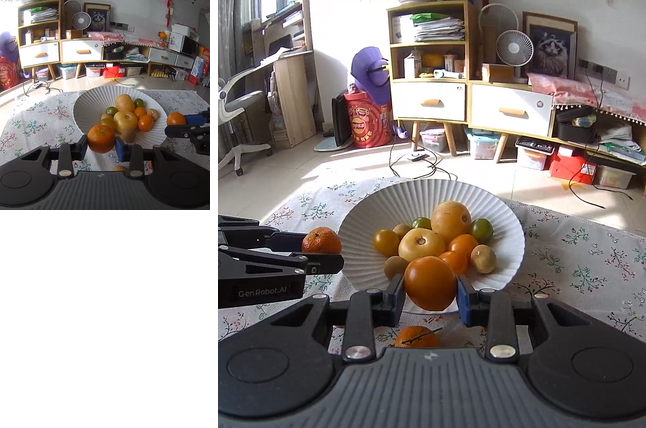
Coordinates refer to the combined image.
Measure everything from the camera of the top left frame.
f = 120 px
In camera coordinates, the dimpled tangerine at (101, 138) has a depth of 13 cm.
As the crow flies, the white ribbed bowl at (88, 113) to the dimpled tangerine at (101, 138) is 13 cm.
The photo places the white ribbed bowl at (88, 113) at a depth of 25 cm.
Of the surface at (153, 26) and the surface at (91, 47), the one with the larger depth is the surface at (153, 26).
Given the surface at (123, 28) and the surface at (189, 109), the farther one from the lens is the surface at (123, 28).
